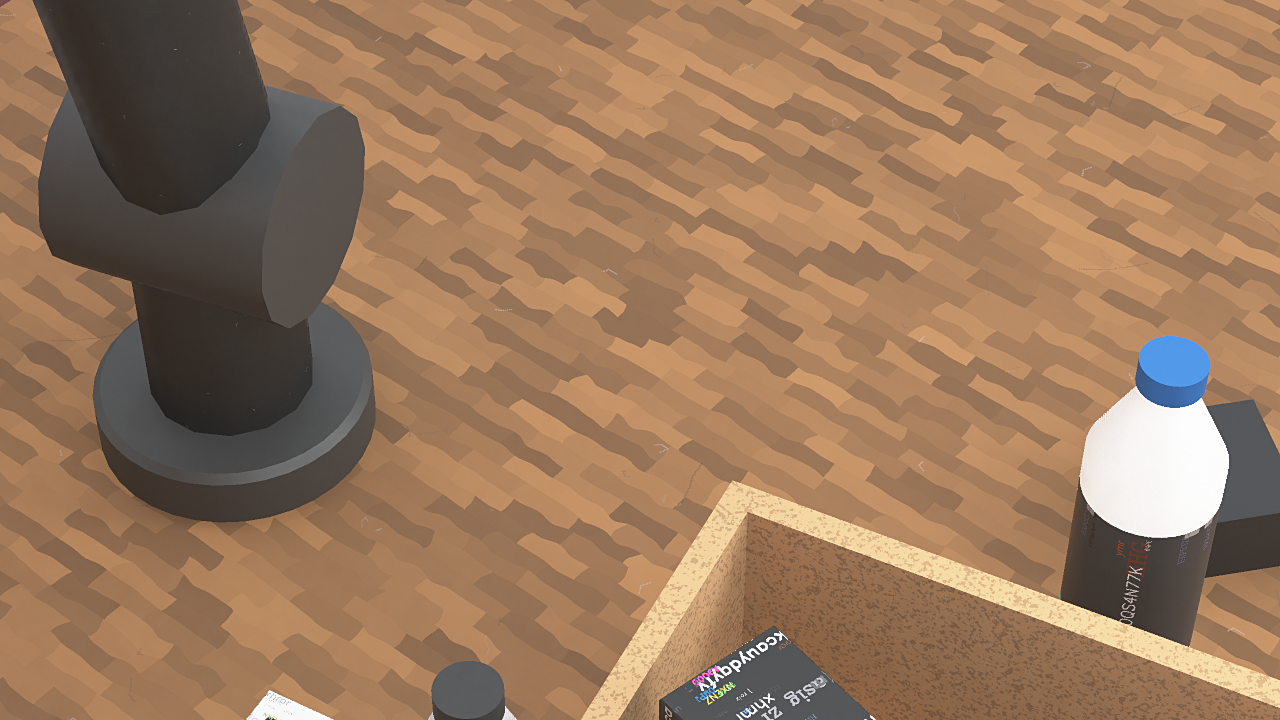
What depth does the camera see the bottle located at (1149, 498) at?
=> 1.24 m
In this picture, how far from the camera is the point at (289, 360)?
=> 1.39 m
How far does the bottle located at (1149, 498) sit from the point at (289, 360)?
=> 0.42 m
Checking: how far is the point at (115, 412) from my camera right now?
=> 1.41 m
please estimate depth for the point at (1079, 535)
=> 1.28 m
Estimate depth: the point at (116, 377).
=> 1.43 m
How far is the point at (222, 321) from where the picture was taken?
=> 1.35 m
